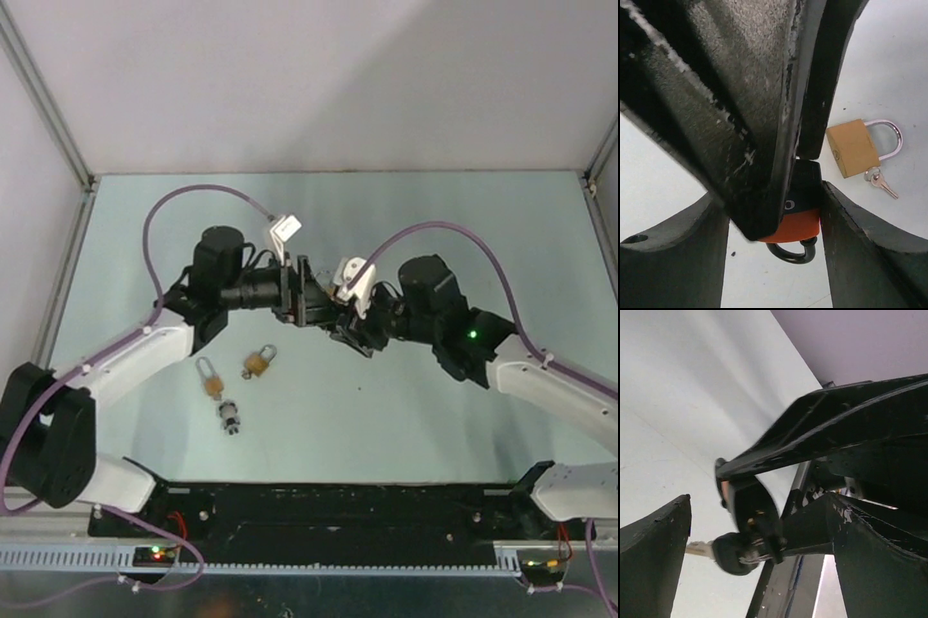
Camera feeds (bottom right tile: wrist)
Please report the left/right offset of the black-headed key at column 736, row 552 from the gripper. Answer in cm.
left: 1.1 centimetres
